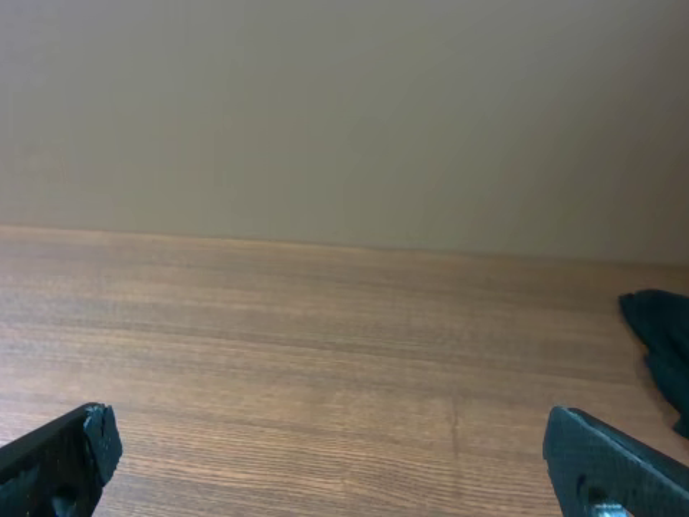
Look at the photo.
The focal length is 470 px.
(1) between pixel (527, 152) and pixel (594, 422) which is further from camera
Solution: pixel (527, 152)
(2) Along the viewing direction, how far away is pixel (76, 168)?
Solution: 60.9 cm
(3) For the log: distance between pixel (193, 315) and pixel (125, 491)?
Solution: 20.3 cm
(4) Of the two, pixel (125, 491) and pixel (193, 315), which is closest to the camera?
Solution: pixel (125, 491)
(5) For the log: distance between pixel (527, 152) and pixel (76, 168)?
Solution: 57.8 cm
(6) need distance pixel (594, 422) to pixel (659, 128)
Solution: 57.8 cm
